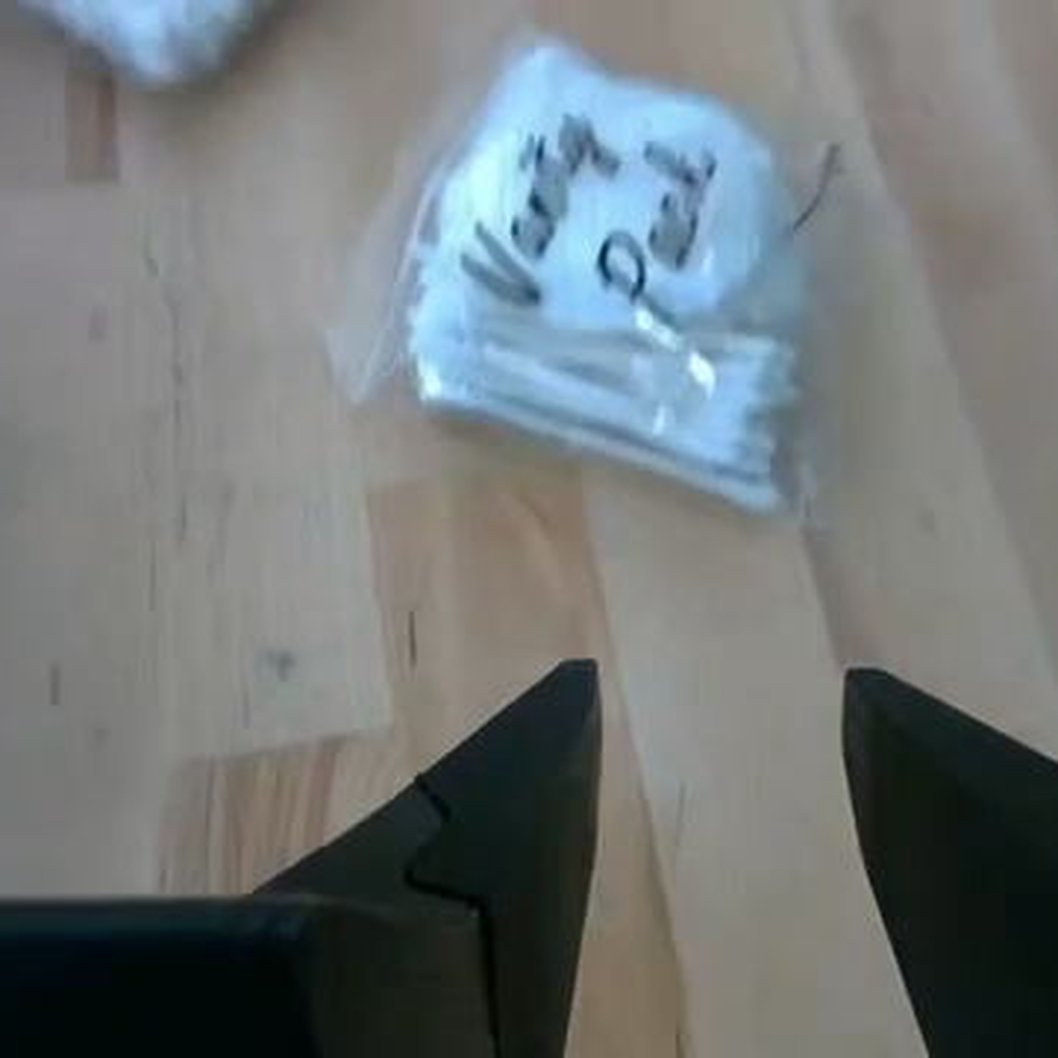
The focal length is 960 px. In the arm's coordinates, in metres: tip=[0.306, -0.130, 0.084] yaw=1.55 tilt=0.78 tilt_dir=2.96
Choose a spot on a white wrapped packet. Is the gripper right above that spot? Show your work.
White wrapped packet: pixel (606, 283)
Where the gripper would land: (631, 803)
Gap right in the picture ≈ -0.009 m
Gap up in the picture ≈ 0.093 m
Picture right, in the arm's axes = (cos(yaw), sin(yaw)) = (cos(1.55), sin(1.55)) = (0.021, 1.000)
Picture up, in the arm's axes = (-sin(yaw), cos(yaw)) = (-1.000, 0.021)
Move = gap right × picture right + gap up × picture up = -0.009 × (0.021, 1.000) + 0.093 × (-1.000, 0.021) = (-0.093, -0.007) m
Goal = tip + move = (0.306, -0.130) + (-0.093, -0.007) = (0.213, -0.137) m
Length of the move = √((-0.093)² + (-0.007)²) = 0.093 m
Lined up (within 0.02 m)? 0.093 ≥ 0.02, so no
